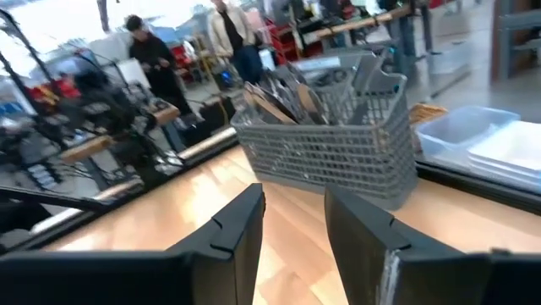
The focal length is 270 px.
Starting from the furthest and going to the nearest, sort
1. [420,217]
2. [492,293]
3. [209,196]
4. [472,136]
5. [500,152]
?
[472,136] > [500,152] > [209,196] > [420,217] > [492,293]

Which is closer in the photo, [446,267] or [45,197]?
[446,267]

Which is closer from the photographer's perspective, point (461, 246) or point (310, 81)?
point (461, 246)

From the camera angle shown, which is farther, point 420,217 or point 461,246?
point 420,217

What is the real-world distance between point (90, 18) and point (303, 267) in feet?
14.001

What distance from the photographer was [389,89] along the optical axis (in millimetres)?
372

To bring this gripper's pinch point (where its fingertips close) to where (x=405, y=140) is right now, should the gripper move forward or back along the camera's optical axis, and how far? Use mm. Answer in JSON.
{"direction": "forward", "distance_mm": 258}

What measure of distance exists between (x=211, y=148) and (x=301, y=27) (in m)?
3.890

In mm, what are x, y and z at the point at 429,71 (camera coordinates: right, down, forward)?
(2099, -1061, 3590)

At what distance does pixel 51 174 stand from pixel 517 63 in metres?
4.283

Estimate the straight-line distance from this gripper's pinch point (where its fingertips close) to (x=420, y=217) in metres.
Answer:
0.304

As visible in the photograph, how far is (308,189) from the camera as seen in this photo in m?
0.480

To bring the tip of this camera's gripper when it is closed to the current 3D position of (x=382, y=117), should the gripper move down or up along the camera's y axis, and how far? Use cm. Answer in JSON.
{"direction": "up", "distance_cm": 6.9}

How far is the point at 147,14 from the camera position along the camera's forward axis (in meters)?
4.033

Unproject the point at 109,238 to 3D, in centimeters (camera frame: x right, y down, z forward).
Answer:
(-33.3, 17.8, 56.7)

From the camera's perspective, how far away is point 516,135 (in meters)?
1.305

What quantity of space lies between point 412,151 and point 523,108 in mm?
2499

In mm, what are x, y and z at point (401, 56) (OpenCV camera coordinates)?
(1767, -1294, 3690)

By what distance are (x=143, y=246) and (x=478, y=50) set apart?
4.248m

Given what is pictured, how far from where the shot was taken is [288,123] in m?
0.435

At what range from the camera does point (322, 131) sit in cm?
38.2

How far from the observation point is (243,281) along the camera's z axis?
67 mm

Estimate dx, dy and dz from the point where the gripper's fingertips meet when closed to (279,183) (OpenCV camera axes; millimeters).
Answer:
(8, 41, 425)

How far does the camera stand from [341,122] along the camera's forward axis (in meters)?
0.416

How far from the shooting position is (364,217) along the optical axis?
7.6 cm

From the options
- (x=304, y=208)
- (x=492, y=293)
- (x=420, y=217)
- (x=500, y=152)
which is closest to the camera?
(x=492, y=293)

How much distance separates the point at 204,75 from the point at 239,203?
14.962 feet
